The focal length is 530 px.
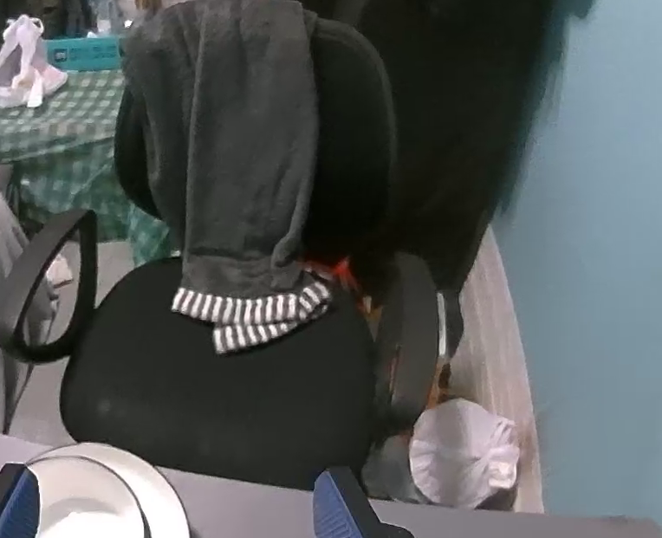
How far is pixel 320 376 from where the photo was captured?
2.586 ft

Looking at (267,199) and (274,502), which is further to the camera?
(267,199)

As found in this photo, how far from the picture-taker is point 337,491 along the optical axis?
0.354ft

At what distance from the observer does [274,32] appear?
705mm

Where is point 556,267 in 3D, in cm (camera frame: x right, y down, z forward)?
(38.8, -1.4, 85.5)

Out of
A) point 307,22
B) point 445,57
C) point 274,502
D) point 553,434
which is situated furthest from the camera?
point 445,57

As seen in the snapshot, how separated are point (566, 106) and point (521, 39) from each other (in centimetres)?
14.8

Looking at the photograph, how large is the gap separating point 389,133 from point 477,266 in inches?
23.40

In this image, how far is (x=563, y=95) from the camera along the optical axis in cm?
82.9

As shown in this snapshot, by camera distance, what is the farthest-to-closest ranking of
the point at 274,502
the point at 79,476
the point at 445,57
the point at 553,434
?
the point at 445,57 → the point at 553,434 → the point at 274,502 → the point at 79,476

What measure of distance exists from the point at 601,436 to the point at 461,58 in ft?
2.12

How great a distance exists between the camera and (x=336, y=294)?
0.90 metres

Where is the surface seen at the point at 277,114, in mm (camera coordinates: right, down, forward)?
(-69, -226, 762)

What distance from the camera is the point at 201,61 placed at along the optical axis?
71.2 cm

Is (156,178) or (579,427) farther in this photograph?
(156,178)

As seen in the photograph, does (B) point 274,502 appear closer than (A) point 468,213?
Yes

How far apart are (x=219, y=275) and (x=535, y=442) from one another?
23.88 inches

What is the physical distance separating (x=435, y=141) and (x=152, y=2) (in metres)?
1.55

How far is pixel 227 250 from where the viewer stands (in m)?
0.87

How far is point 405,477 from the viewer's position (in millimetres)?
887

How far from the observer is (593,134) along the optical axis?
2.426 ft

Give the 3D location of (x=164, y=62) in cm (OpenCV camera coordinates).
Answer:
(-22.3, -30.6, 71.1)
